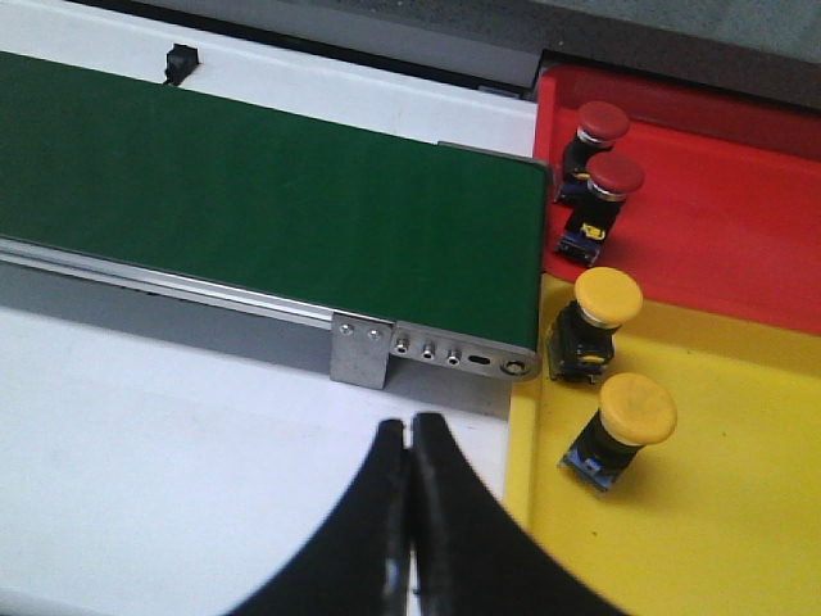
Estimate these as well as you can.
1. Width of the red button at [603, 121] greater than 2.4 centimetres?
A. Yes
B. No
A
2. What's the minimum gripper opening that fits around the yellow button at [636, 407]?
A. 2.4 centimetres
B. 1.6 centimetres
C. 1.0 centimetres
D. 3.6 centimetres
D
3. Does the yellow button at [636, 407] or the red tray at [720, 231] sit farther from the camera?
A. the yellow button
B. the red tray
B
